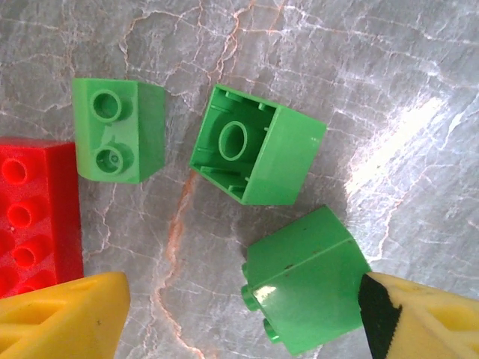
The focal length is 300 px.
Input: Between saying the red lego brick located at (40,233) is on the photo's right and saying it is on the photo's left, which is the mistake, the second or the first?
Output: the first
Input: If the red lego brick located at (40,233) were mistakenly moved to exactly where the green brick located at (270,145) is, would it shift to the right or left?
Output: right
